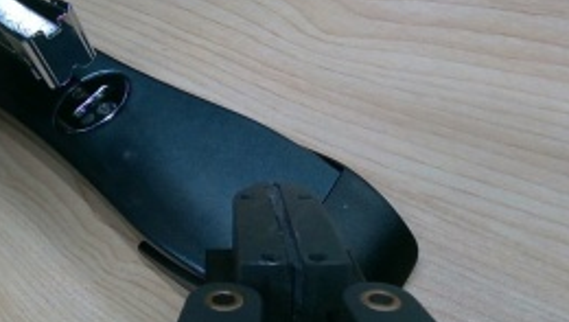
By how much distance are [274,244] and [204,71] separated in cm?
11.6

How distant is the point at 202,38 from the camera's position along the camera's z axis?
0.192 metres

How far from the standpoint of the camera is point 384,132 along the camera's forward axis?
0.501 feet

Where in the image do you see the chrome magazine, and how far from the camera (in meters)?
(14, 23), 0.135 meters

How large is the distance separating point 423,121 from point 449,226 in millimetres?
37

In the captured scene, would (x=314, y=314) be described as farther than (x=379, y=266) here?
No

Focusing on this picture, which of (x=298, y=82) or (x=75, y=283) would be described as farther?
(x=298, y=82)

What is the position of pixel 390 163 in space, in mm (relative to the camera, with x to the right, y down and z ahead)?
(31, 1, 146)

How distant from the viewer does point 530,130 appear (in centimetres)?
14.8

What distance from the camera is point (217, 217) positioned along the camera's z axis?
12.3cm

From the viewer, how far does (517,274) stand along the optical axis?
0.121 metres

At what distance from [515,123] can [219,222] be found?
9.4 cm

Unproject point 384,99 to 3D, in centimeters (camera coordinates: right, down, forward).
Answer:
(3.2, -2.0, 16.1)

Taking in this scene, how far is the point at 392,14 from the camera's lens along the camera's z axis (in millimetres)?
187

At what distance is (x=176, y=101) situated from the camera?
149 millimetres

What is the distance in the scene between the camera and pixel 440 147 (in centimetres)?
14.7

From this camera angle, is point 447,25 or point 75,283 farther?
point 447,25

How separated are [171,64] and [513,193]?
0.411 feet

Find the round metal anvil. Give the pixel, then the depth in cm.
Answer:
[93, 104], 15.1 cm
